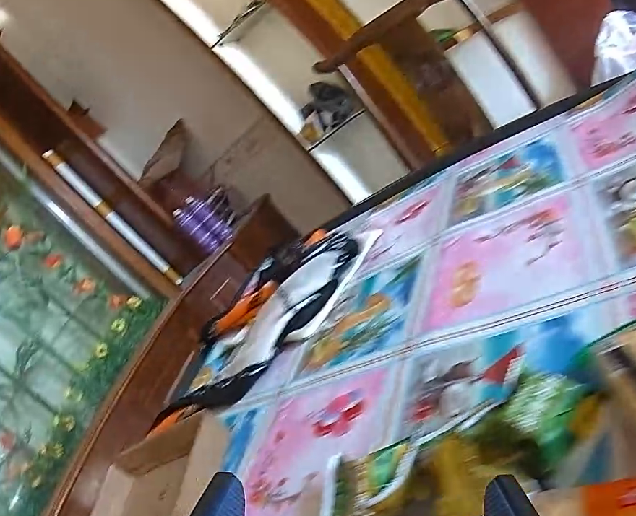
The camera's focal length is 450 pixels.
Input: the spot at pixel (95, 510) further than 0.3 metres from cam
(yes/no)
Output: Yes
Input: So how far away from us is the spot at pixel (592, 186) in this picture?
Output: Approximately 0.307 metres
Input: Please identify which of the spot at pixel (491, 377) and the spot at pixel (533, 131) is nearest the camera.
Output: The spot at pixel (491, 377)
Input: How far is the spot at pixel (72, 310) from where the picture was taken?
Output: Approximately 1.307 metres
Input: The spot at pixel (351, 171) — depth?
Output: Approximately 1.645 metres
